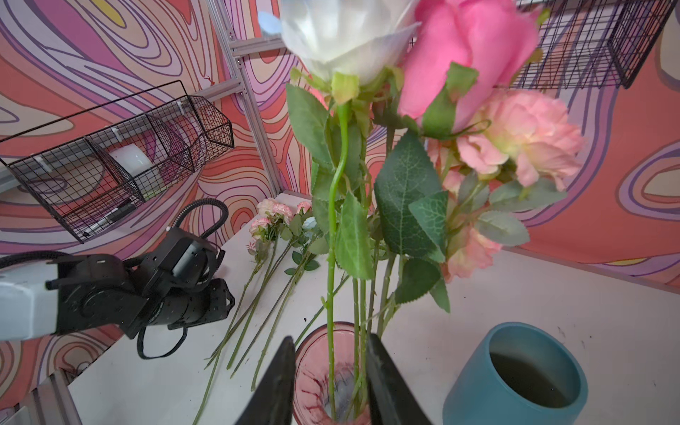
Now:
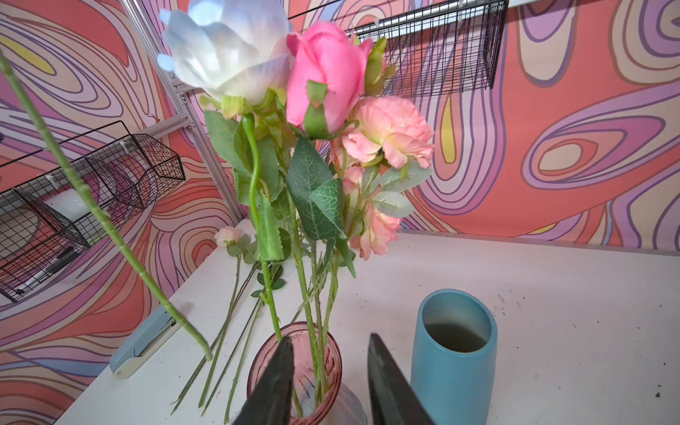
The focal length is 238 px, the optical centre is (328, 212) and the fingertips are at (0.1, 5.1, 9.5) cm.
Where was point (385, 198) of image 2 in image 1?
[492, 219]
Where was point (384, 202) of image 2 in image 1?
[489, 223]
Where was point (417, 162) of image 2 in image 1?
[552, 182]
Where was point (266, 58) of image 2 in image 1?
[394, 27]
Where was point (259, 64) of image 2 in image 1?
[388, 36]
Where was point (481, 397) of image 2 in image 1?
out of view
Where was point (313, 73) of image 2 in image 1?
[454, 52]
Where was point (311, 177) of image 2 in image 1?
[410, 182]
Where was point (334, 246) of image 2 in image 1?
[417, 265]
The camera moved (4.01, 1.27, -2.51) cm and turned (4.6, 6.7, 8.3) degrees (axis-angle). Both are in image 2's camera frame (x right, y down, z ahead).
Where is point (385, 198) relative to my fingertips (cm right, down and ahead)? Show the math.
Match in image 1: (492, 219)
Lens distortion: small
Corrected for the turn = (492, 219) rotated by (-4.6, -6.7, -8.3) degrees = (455, 217)
Parallax in x = 455 - 385 = 70 px
Pixels from centre = 455 - 328 = 127 px
Depth = (focal length * move right - pixels from centre * move ahead) / parallax = (238 * 4.01 - 127 * (-2.51)) / 70 = (954.38 - (-318.77)) / 70 = 1273.15 / 70 = 18.2 cm
Right of the camera: about 4.4 cm
Down from the camera: about -0.9 cm
Offset = (right, down, depth) - fingertips = (4.4, -0.9, 18.2) - (0.1, 5.1, 9.5) = (4.3, -6.0, 8.7) cm
Between the fingers? no
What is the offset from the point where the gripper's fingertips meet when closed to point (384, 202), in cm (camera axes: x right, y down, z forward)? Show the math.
Match in image 1: (489, 223)
Lens distortion: small
Corrected for the turn = (489, 223) rotated by (-4.6, -6.7, -8.3) degrees = (453, 221)
Parallax in x = 453 - 384 = 69 px
Pixels from centre = 453 - 328 = 125 px
Depth = (focal length * move right - pixels from centre * move ahead) / parallax = (238 * 4.01 - 125 * (-2.51)) / 69 = (954.38 - (-313.75)) / 69 = 1268.13 / 69 = 18.4 cm
Right of the camera = (x - centre x) * depth / focal length = (384 - 328) * 18.4 / 238 = 4.3 cm
Down from the camera = (y - centre y) * depth / focal length = (202 - 212) * 18.4 / 238 = -0.8 cm
Offset = (right, down, depth) - fingertips = (4.3, -0.8, 18.4) - (0.1, 5.1, 9.5) = (4.2, -5.9, 8.9) cm
Between the fingers? no
